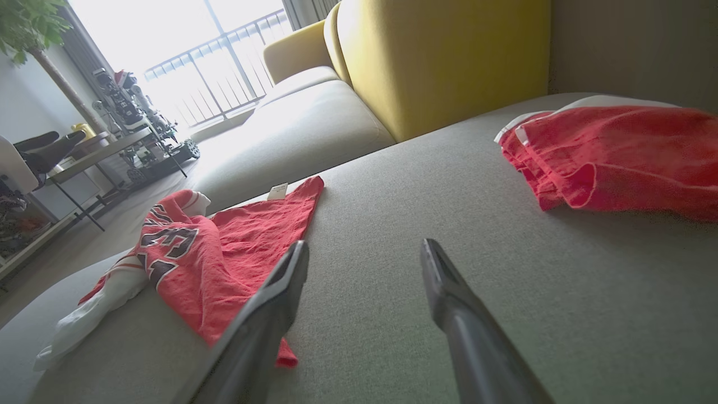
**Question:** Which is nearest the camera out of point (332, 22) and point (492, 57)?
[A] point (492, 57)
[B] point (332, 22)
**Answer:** [A] point (492, 57)

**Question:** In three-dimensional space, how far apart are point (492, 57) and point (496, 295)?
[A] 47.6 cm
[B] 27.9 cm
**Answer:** [A] 47.6 cm

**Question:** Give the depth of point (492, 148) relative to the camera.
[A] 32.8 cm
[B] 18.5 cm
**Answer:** [A] 32.8 cm

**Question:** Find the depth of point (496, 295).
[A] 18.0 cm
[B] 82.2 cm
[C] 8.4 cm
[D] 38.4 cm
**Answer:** [A] 18.0 cm

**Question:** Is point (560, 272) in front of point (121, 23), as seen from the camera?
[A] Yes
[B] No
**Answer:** [A] Yes

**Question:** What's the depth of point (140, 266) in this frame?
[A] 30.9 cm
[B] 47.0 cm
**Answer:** [A] 30.9 cm

